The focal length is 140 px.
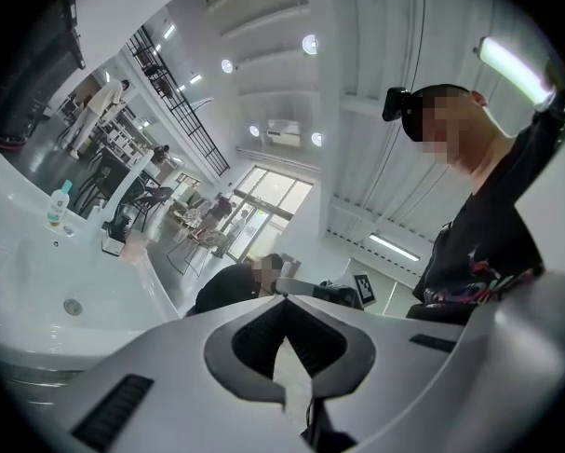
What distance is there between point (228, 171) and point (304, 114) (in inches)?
159.37

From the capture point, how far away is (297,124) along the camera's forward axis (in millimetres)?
4005

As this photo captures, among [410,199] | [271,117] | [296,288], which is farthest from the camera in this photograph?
[271,117]

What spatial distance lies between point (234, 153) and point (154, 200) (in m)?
5.395

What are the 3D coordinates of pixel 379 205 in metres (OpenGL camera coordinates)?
(1.720, 0.369, -2.202)

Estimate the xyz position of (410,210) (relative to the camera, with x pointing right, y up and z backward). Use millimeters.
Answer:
(2052, 256, -1801)

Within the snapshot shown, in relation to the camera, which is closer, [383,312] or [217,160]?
[383,312]

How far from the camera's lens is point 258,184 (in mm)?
5792

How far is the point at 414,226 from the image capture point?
1.986 metres

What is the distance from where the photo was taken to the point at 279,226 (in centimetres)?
492.5

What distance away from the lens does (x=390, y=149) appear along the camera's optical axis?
1317mm

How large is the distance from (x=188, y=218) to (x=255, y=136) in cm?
472.5

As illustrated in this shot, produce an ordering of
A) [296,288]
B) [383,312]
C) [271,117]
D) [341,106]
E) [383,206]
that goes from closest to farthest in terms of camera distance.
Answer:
[296,288] < [341,106] < [383,206] < [383,312] < [271,117]

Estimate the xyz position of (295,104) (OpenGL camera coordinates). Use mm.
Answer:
(397, 3751, -3522)

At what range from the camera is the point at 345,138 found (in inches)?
61.78

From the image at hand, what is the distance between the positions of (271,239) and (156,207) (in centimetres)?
352.7

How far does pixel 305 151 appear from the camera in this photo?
16.562 feet

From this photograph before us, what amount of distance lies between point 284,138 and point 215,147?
279.9cm

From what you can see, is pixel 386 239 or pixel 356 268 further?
pixel 356 268

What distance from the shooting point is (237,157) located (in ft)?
20.353

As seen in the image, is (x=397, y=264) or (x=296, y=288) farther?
(x=397, y=264)

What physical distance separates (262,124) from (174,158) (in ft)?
12.260

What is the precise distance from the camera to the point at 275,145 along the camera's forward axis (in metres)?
5.504
